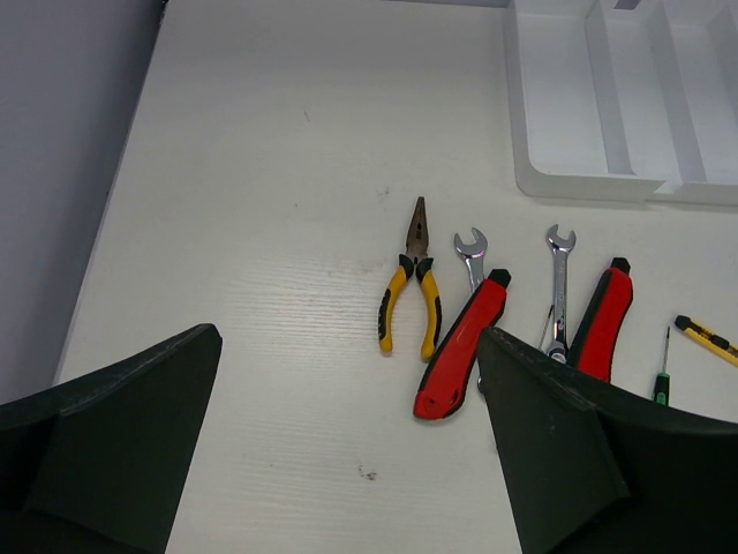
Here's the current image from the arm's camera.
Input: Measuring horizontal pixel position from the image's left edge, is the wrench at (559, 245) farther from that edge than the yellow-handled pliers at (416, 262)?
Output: Yes.
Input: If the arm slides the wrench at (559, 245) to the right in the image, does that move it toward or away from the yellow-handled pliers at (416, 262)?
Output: Away from.
